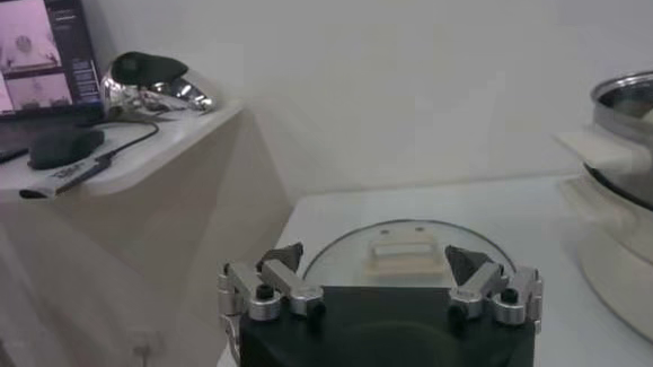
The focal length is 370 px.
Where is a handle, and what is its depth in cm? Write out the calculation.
Position in the image: (610, 154)
Edges: (562, 133), (647, 169)
Size in the image = sqrt((647 - 562)^2 + (169 - 133)^2) = 92 px
True size ≈ 7.8 cm
Distance from the camera = focal length * true size / size in the image = 370 * 7.8 / 92 = 31.4 cm
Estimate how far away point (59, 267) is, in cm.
88.4
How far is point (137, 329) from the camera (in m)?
0.943
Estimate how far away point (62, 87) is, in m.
0.674
